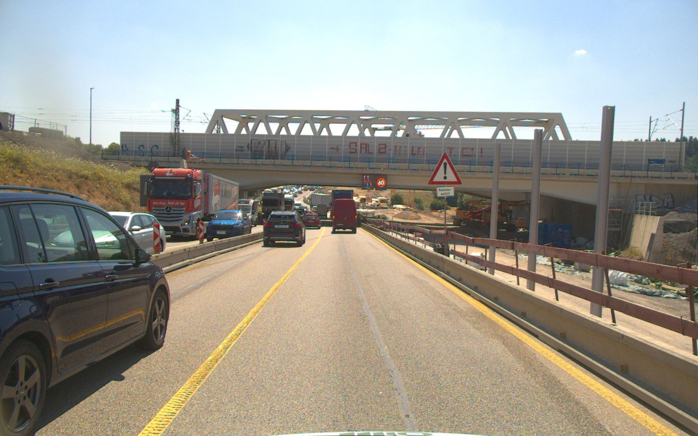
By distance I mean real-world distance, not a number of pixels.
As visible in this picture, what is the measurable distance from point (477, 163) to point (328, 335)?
7374 cm

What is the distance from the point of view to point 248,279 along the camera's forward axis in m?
13.8

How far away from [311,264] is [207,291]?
6.56 m

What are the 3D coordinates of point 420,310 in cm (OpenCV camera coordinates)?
(107, 149, 955)

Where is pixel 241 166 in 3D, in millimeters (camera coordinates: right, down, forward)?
(-13776, -5600, 71460)

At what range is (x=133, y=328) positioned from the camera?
278 inches

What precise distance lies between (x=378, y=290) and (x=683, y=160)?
74.2 m

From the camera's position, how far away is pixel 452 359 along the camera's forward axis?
20.9 ft

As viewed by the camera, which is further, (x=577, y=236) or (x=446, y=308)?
(x=577, y=236)

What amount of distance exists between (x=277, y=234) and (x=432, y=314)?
59.5 ft

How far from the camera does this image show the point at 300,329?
25.8ft

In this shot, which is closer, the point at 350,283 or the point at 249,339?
the point at 249,339

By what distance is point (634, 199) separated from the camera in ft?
209

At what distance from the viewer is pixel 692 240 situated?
52931 millimetres

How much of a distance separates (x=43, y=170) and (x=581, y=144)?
62.3 metres

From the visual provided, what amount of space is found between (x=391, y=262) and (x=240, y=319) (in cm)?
1115

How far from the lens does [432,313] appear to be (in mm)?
9329

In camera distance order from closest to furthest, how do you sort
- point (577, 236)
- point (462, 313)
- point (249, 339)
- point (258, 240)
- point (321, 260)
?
point (249, 339) → point (462, 313) → point (321, 260) → point (258, 240) → point (577, 236)

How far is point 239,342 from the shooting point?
7044 mm

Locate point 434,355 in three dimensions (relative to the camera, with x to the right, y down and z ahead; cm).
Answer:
(87, 148, 643)

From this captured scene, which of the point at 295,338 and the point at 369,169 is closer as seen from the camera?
the point at 295,338

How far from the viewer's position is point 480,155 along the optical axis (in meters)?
78.6

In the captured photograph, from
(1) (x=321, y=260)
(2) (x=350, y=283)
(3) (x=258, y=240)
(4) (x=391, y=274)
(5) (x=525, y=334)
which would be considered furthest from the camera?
(3) (x=258, y=240)
